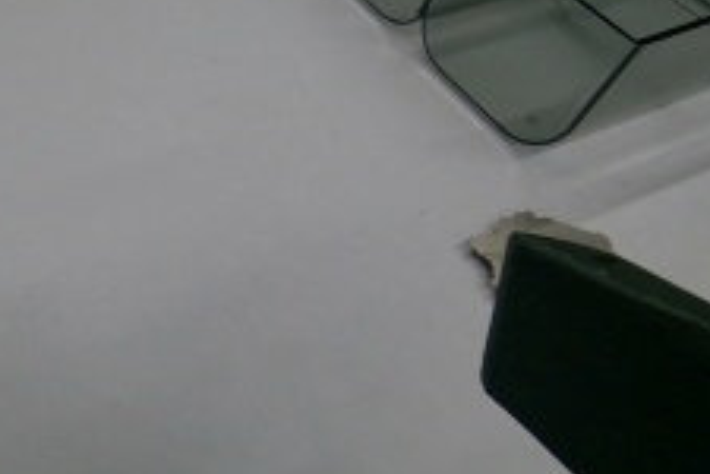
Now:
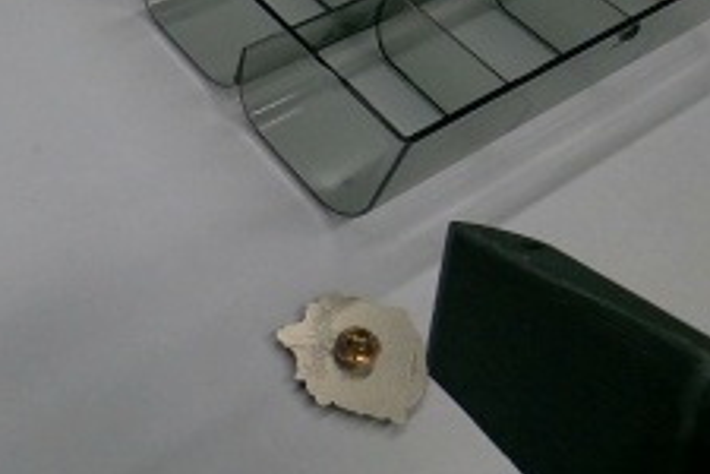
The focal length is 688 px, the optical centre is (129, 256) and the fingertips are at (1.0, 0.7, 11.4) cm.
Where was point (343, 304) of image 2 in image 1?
[536, 225]
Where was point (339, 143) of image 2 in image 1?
[528, 79]
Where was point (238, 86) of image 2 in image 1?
[421, 21]
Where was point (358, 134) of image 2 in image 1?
[554, 65]
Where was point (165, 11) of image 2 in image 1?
out of view
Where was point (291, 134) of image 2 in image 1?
[476, 68]
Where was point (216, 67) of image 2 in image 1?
[395, 7]
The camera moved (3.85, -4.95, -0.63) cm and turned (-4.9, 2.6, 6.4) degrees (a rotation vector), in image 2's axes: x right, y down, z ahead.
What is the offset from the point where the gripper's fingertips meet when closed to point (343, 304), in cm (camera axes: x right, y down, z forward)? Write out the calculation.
Match in image 1: (536, 225)
Lens distortion: small
With the camera's turn undone = (536, 225) rotated by (4.9, -2.6, -6.4) degrees = (490, 124)
Parallax in y = 124 - 304 = -180 px
Pixels from centre = 124 - 256 = -132 px
Depth = (focal length · move down - pixels from centre · move ahead) / parallax = (688 · (-4.95) - (-132) · (-0.63)) / (-180) = (-3405.6 - 83.16) / (-180) = -3488.76 / (-180) = 19.4 cm
Right of the camera = (x - centre x) · depth / focal length = (343 - 129) · 19.4 / 688 = 6.0 cm
Down from the camera = (y - centre y) · depth / focal length = (304 - 256) · 19.4 / 688 = 1.4 cm
From the fingertips = (right, down, depth) - fingertips = (6.0, 1.4, 19.4) - (1.0, 0.7, 11.4) = (5.0, 0.7, 8.0) cm
Is that point where the fingertips would close? no
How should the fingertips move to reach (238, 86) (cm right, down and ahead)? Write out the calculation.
Match in image 1: (421, 21)
Lens distortion: small
With the camera's turn undone = (421, 21) rotated by (4.9, -2.6, -6.4) degrees = (363, -72)
Parallax in y = -72 - 86 = -158 px
Pixels from centre = -72 - 256 = -328 px
Depth = (focal length · move down - pixels from centre · move ahead) / parallax = (688 · (-4.95) - (-328) · (-0.63)) / (-158) = (-3405.6 - 206.64) / (-158) = -3612.24 / (-158) = 22.9 cm
Right of the camera = (x - centre x) · depth / focal length = (238 - 129) · 22.9 / 688 = 3.6 cm
Down from the camera = (y - centre y) · depth / focal length = (86 - 256) · 22.9 / 688 = -5.7 cm
From the fingertips = (right, down, depth) - fingertips = (3.6, -5.7, 22.9) - (1.0, 0.7, 11.4) = (2.6, -6.4, 11.5) cm
Is that point where the fingertips would close? no
